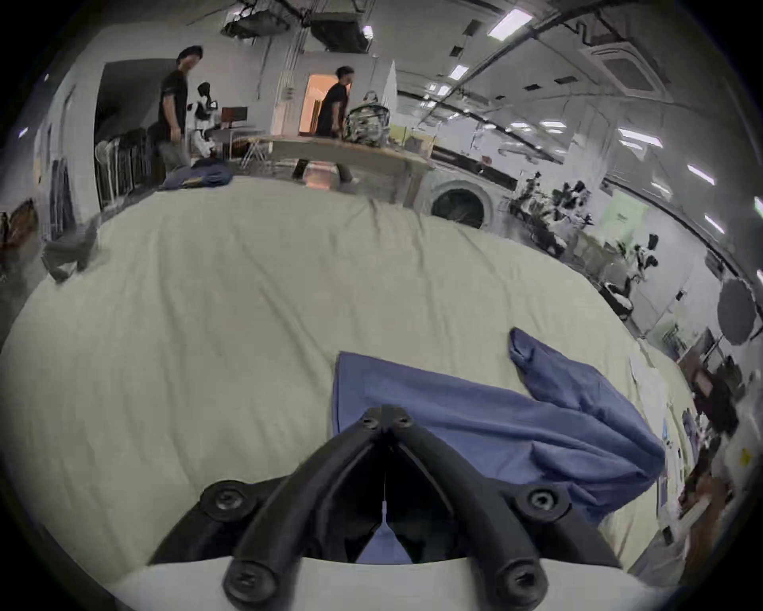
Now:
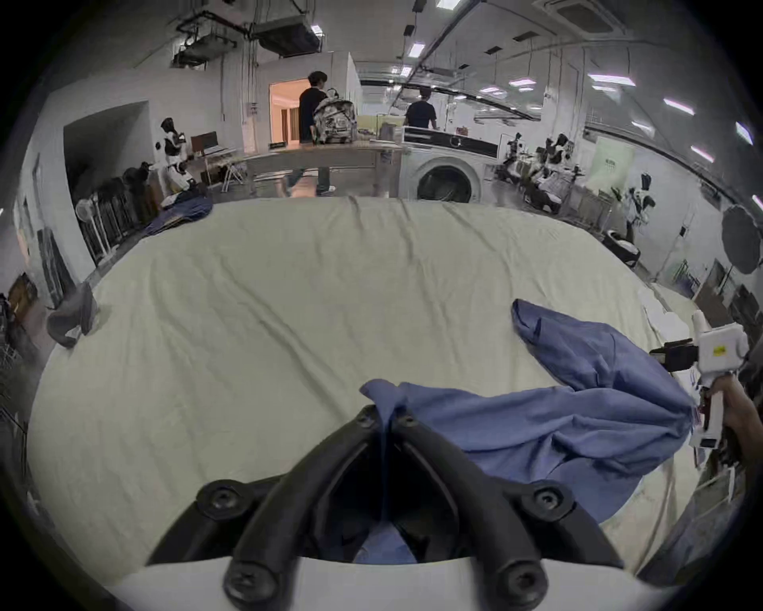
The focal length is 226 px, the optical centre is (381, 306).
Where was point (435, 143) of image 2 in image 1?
[459, 166]
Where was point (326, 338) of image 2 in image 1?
[330, 327]
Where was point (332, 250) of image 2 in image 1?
[346, 244]
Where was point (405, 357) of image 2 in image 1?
[405, 359]
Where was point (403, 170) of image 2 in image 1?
[423, 185]
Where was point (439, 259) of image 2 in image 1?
[447, 276]
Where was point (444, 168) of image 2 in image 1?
[462, 191]
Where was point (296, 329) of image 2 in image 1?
[301, 312]
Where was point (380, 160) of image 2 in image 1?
[403, 170]
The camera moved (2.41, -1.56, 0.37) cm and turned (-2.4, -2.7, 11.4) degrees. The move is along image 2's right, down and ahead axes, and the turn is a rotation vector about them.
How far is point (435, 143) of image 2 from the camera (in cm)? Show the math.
Same point in image 1: (459, 166)
Lens distortion: too large to triangulate
Estimated depth ≈ 102.5 cm
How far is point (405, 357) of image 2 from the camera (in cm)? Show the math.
Same point in image 1: (405, 359)
Lens distortion: small
Without the rotation = (405, 359) rotated by (2.4, 2.7, -11.4) degrees = (425, 343)
Shift in x = 425 - 405 = 20 px
Pixels from centre = 425 - 381 = 44 px
Depth = (focal length * move right - pixels from centre * move ahead) / shift = (226 * 2.41 - 44 * 0.37) / 20 = (544.66 - 16.28) / 20 = 528.38 / 20 = 26.4 cm
